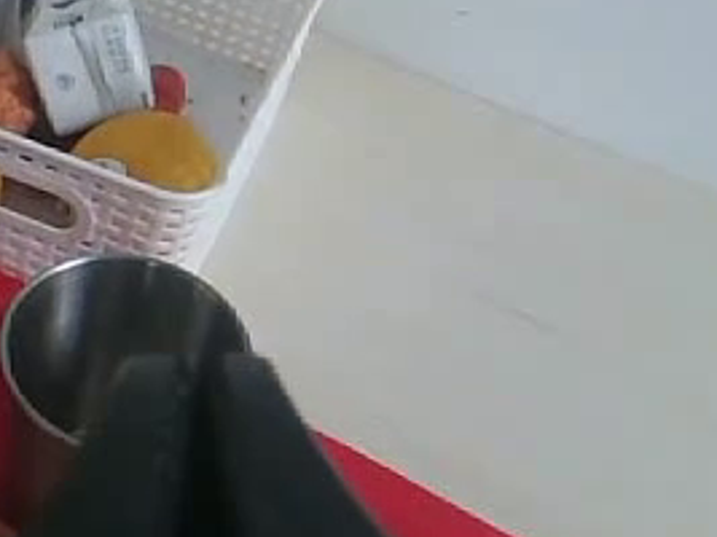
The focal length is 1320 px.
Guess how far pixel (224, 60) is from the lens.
around 25.3 in
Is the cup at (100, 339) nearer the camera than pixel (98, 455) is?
no
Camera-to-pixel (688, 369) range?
around 23.2 in
